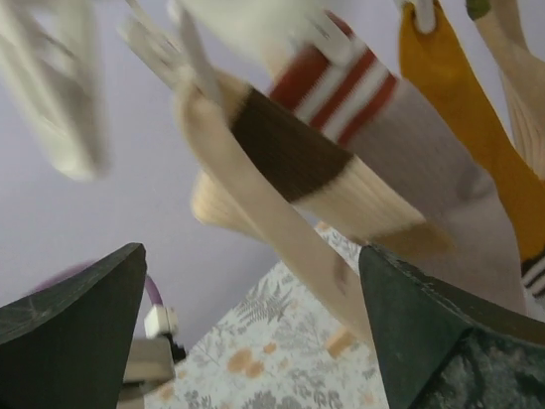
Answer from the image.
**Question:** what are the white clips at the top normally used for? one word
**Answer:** Hanging

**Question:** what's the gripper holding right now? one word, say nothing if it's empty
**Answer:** Nothing

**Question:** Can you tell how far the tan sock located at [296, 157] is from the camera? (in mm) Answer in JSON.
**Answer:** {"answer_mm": 195}

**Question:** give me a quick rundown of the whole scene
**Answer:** Several socks or similar pieces of fabric hang from white clips in front of a plain pale wall, in tan, grey, mustard and striped patterns. Below them is a light patterned surface with floral-looking and orange marks. Two dark gripper fingers come in from the bottom corners, and part of the view is blurry.

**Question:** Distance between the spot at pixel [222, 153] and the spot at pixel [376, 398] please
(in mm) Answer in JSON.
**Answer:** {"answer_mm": 429}

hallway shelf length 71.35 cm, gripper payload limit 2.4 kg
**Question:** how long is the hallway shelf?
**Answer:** The hallway shelf is 71.35 cm long.

